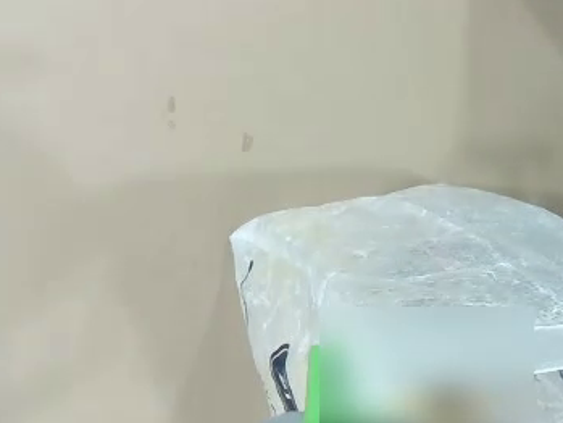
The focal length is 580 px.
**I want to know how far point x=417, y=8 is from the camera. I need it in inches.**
It's 13 in away.

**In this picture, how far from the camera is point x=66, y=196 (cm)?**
28 cm, roughly.

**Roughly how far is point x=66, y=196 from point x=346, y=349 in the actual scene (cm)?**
The distance is about 21 cm.

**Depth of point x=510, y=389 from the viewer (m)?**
The depth is 0.09 m.

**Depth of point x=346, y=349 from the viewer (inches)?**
About 4 in.

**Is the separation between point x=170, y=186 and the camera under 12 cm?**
No

